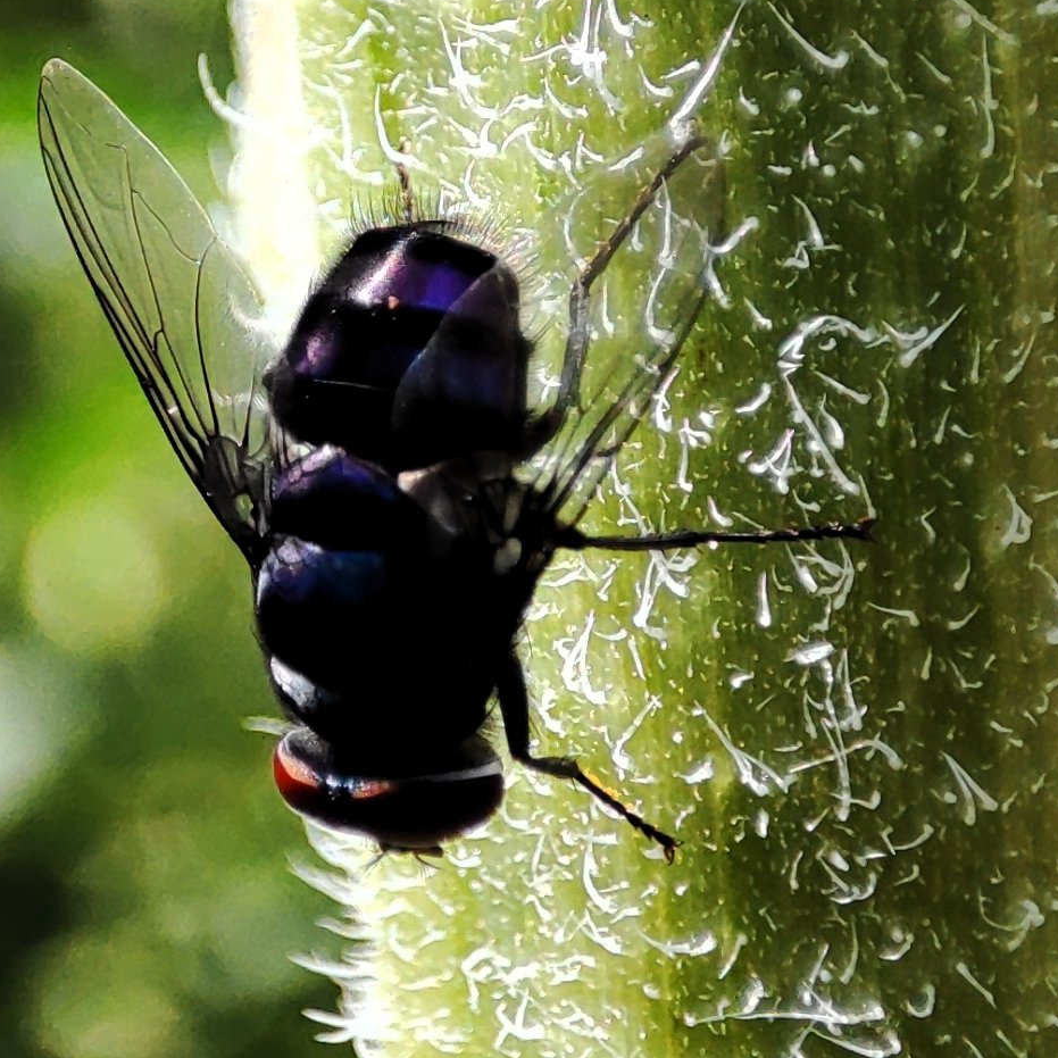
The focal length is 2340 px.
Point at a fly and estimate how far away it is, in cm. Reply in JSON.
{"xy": [369, 465], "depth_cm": 2.9}
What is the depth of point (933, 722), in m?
0.026
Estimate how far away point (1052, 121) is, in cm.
2.5
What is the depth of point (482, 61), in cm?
2.7
